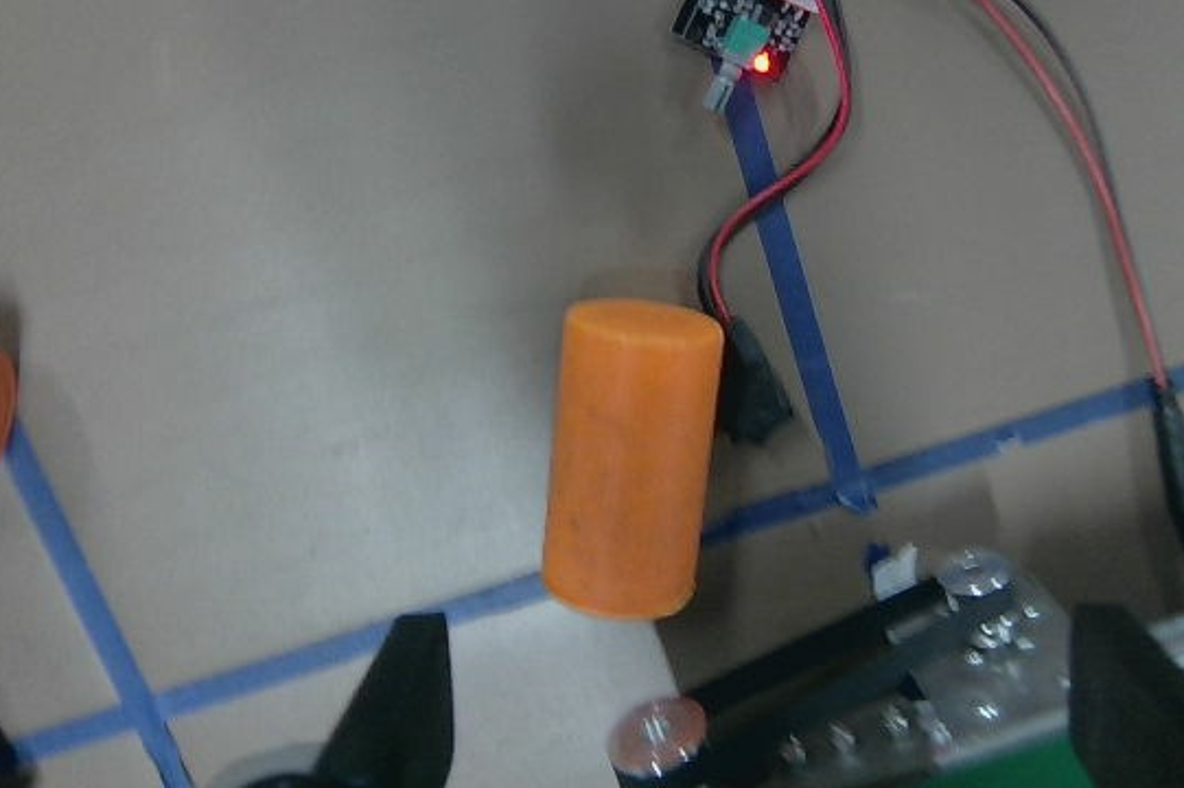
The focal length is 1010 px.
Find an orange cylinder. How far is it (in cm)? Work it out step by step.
Pixel: (640, 362)
Endpoints: (618, 615), (646, 303)
Size in pixels = √((646 − 618)² + (615 − 303)²) = 313 px
Actual size ≈ 8.7 cm
Distance from the camera = focal length × actual size / size in pixels = 1010 × 8.7 / 313 = 28.1 cm
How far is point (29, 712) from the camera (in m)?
0.323
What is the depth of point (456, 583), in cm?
32.5
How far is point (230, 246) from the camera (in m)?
0.300
